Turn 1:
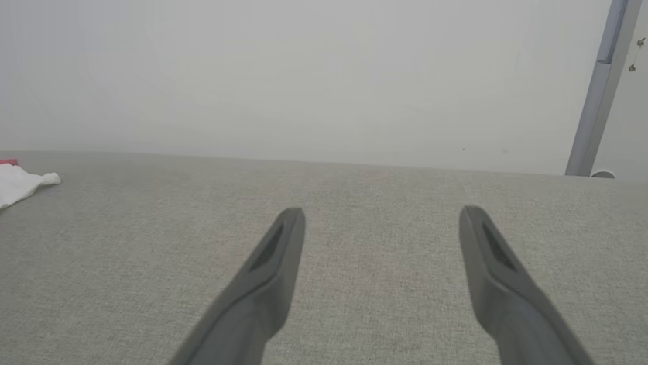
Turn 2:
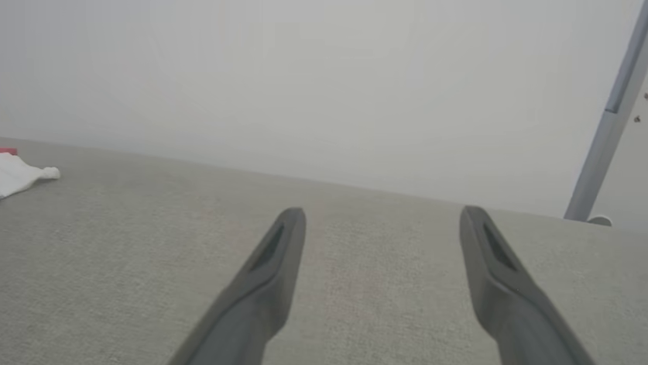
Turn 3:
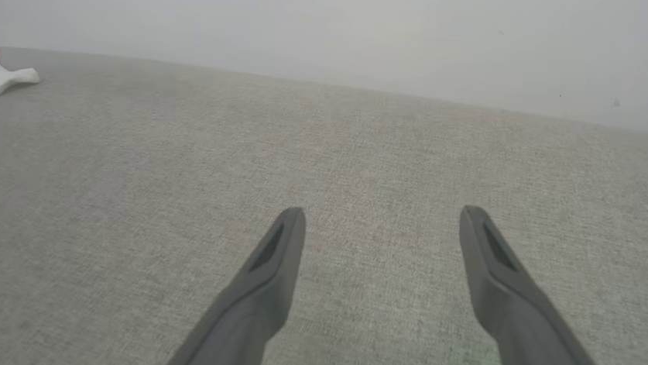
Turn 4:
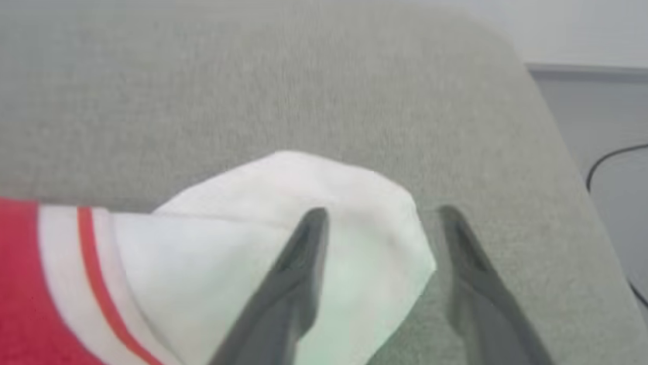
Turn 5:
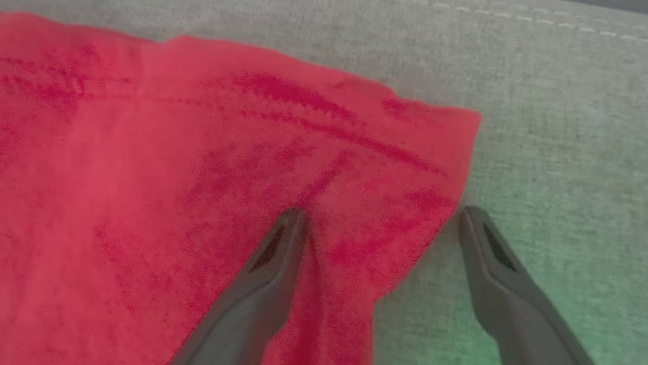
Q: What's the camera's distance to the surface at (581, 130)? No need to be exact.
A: 0.12 m
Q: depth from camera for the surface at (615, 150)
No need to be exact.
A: 0.12 m
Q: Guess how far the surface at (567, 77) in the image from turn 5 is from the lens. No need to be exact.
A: 0.12 m
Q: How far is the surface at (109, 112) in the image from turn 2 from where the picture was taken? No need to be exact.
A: 0.66 m
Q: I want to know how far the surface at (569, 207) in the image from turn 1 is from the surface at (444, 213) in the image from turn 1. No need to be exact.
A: 0.13 m
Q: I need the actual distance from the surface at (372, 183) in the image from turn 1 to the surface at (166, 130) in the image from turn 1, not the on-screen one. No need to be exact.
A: 0.41 m
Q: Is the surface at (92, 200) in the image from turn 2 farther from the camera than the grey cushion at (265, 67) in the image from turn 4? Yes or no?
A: yes
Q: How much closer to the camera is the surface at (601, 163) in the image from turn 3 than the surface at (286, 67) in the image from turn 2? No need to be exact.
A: 0.34 m
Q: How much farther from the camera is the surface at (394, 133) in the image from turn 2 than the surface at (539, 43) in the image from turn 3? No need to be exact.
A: 0.17 m
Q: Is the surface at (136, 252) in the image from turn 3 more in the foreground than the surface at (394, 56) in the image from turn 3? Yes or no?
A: yes
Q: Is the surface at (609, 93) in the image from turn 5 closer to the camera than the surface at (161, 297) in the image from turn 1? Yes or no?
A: yes
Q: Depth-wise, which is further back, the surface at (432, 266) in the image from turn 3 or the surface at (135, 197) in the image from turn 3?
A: the surface at (135, 197) in the image from turn 3
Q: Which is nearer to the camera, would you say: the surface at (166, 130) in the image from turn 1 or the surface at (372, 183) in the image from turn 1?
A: the surface at (372, 183) in the image from turn 1
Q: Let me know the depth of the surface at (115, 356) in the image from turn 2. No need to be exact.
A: 0.26 m
